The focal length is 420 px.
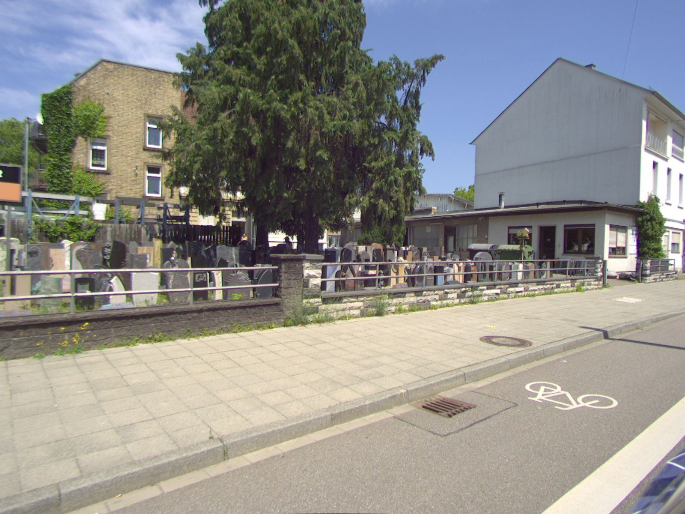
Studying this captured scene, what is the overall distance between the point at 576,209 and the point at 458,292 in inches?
602

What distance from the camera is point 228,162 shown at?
453 inches

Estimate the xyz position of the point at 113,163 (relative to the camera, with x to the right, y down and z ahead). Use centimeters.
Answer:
(-1440, -564, 2652)

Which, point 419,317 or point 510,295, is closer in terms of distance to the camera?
point 419,317

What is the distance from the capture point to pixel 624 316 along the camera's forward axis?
946 centimetres

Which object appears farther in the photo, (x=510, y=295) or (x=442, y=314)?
(x=510, y=295)

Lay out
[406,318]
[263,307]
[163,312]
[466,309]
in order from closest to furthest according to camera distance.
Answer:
[163,312] < [263,307] < [406,318] < [466,309]

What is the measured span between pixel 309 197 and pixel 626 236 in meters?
19.2

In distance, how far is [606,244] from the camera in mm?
21034

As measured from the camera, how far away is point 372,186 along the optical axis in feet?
38.3

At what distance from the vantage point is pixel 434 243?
32.1 m

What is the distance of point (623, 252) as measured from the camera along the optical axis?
2271 centimetres

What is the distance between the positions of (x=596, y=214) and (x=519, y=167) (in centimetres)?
1107

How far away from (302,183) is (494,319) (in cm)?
614

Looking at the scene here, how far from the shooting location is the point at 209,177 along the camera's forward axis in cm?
1417

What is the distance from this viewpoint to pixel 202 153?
11767 millimetres

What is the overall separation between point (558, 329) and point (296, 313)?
15.5ft

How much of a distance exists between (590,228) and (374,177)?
68.4 feet

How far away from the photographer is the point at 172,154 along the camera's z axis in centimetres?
1690

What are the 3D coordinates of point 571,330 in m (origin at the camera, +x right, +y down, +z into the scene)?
(4.08, 1.25, 7.63)

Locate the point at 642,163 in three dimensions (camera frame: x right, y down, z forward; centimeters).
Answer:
(1693, -507, 2408)

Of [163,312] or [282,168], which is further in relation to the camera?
[282,168]

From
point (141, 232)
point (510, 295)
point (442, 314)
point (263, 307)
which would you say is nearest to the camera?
point (263, 307)
